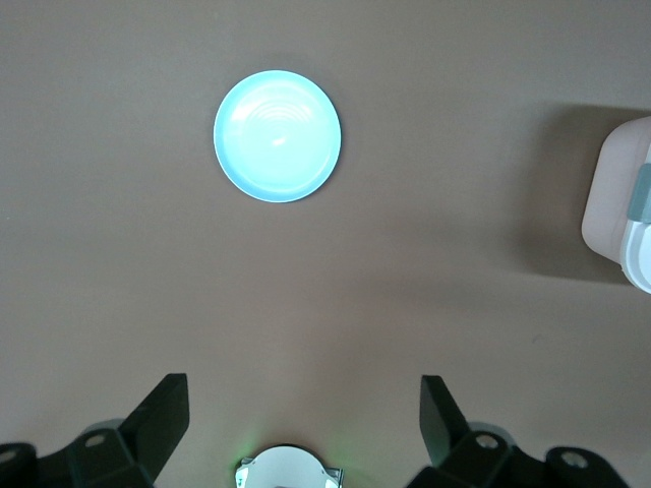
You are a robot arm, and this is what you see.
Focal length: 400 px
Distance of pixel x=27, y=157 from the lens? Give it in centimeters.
60.8 cm.
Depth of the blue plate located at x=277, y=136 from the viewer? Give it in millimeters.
579 mm.
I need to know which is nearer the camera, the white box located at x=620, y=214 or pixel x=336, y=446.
The white box located at x=620, y=214.
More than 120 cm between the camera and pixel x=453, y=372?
No.
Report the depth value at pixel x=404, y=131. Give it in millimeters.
577 mm.
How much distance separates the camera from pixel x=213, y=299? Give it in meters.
0.650 m.
